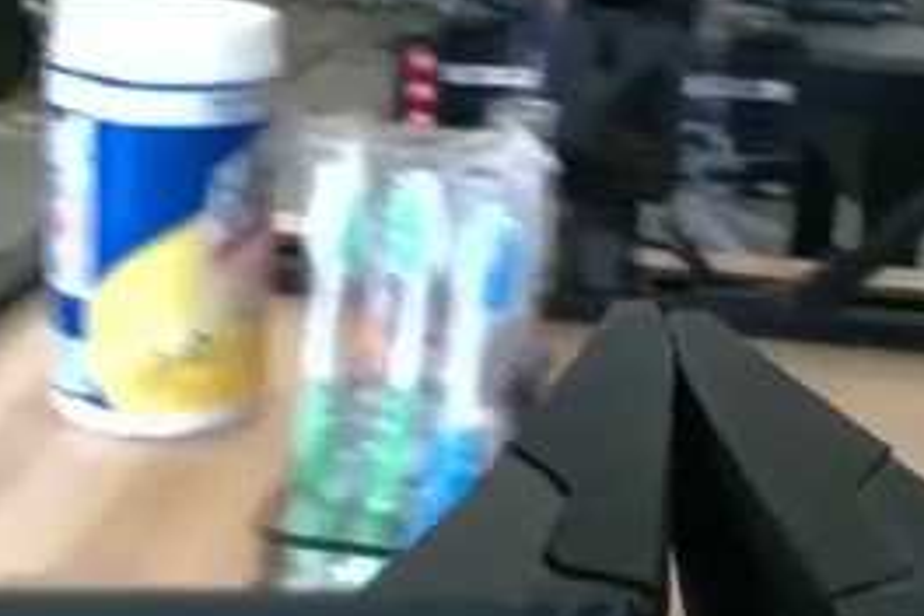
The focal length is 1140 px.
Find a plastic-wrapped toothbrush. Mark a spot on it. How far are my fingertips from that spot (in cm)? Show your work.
Where the fingertips would meet: at (665, 358), depth ~ 11.0 cm
Plastic-wrapped toothbrush: at (344, 180), depth ~ 34.2 cm
Ahead = object depth - fingertip depth = 34.2 - 11.0 = 23.2 cm
Right of the fingertips ~ -7.5 cm
Down from the fingertips ~ -1.3 cm
Straight-line distance = sqrt(ahead**2 + right**2 + down**2) = sqrt(23.2**2 + (-7.5)**2 + (-1.3)**2) = 24.4 cm
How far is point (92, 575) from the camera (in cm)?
45.9
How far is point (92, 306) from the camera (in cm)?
55.3
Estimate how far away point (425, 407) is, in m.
0.346
